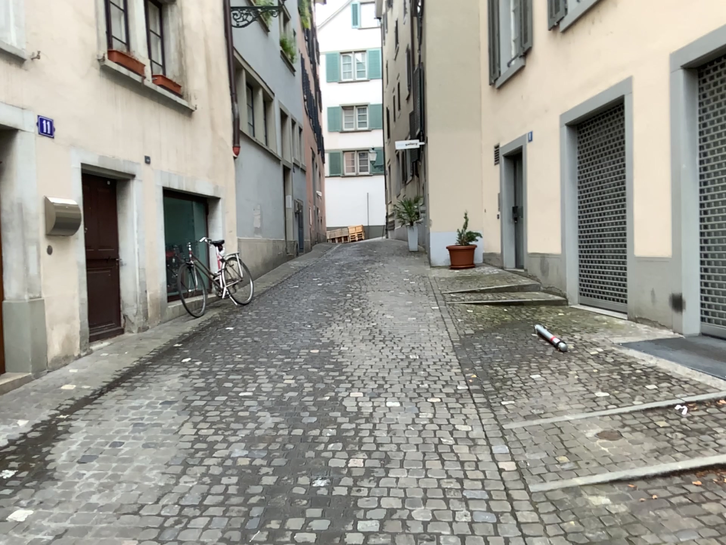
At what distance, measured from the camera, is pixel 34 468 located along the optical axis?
322 cm

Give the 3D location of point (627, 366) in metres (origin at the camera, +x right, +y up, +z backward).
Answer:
(2.08, -0.72, -4.64)

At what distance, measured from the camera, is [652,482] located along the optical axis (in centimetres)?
290

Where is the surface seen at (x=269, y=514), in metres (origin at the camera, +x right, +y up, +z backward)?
(-0.40, -1.10, -2.76)

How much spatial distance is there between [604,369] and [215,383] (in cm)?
301

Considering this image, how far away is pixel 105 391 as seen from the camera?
4.56 m

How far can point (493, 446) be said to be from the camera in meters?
3.43

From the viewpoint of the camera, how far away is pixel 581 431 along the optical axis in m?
3.50

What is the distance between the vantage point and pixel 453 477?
3.08 metres

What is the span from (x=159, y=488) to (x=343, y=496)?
36.4 inches

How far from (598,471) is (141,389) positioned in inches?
129

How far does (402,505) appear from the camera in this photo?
2812mm

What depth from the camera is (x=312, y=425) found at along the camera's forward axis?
12.5ft

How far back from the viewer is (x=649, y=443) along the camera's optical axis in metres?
3.29

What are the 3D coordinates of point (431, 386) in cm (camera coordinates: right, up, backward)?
(56, -85, -453)
